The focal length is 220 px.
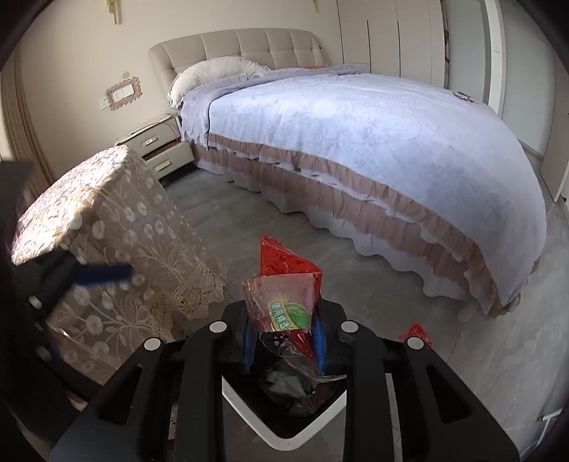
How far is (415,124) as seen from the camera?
382 millimetres

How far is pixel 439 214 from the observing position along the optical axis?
1.317ft

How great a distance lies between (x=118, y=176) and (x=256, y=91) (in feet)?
2.620

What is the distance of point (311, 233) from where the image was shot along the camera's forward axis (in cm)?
84.6

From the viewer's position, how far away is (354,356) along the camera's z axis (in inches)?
2.40

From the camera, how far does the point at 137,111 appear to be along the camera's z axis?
1.205m

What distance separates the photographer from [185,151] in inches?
49.34

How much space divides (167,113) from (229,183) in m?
0.918

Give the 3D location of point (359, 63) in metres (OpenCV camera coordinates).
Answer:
(1.070, -2.436, 2.275)

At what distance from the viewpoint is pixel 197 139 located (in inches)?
44.67

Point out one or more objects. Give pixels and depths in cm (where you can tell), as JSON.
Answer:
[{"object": "lace stand", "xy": [117, 213]}, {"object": "bin", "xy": [284, 432]}, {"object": "red wrapper", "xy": [284, 270], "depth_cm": 10.0}]

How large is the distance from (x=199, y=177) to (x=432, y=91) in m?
1.591

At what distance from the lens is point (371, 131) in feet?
1.467

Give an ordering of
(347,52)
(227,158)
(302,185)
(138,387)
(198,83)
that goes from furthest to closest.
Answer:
(347,52) > (198,83) > (227,158) > (302,185) > (138,387)

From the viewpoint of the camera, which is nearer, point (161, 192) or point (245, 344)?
point (245, 344)

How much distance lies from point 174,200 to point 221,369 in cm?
131.6

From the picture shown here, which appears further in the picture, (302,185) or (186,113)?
(186,113)

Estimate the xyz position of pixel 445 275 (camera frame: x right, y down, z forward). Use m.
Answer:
(0.441, 0.116, 0.469)
